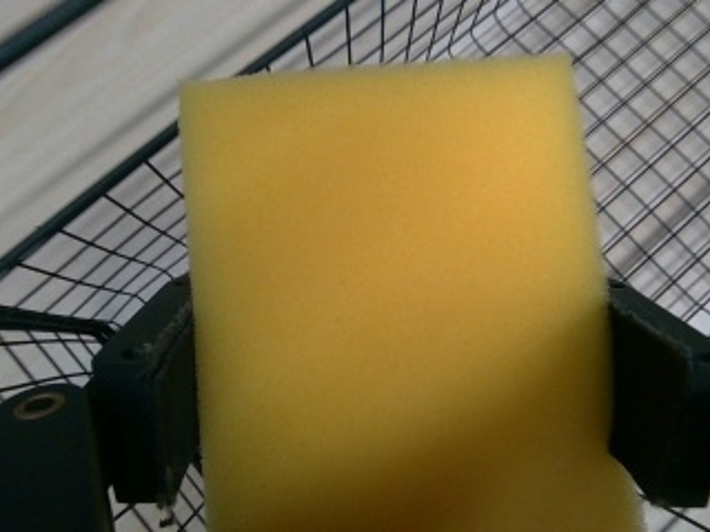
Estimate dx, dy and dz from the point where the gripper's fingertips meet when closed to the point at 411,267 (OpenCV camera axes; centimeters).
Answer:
(0.1, -0.7, -3.4)

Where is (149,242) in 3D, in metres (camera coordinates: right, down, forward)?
(-0.080, -0.009, 0.185)

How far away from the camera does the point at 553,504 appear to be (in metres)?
0.080

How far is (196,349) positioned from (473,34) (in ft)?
0.597

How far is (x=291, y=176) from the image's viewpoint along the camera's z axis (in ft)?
0.264

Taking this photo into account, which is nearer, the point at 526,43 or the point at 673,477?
the point at 673,477

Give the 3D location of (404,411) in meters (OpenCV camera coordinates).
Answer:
(0.008, 0.024, 0.078)

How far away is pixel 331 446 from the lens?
0.078 metres

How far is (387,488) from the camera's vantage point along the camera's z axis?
0.254ft

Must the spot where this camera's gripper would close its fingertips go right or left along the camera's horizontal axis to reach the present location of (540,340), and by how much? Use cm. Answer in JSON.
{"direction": "right", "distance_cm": 2.3}

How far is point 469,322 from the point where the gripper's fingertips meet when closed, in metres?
0.036

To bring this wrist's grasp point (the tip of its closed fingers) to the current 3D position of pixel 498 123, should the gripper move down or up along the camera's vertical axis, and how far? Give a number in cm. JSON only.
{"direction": "up", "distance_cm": 3.2}

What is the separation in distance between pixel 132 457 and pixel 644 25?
24.2 centimetres

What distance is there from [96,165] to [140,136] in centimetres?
2.1

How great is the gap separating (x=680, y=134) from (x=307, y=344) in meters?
0.193

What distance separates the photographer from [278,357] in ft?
0.257

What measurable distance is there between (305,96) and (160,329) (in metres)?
0.044

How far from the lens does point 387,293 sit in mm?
80

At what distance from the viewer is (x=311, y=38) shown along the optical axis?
20.2 cm

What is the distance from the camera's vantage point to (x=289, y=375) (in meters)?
0.078

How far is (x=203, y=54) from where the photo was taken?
201 millimetres

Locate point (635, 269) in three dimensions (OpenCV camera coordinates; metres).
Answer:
(0.108, 0.001, 0.185)

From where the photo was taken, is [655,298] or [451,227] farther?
[655,298]

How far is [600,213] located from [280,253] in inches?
6.12
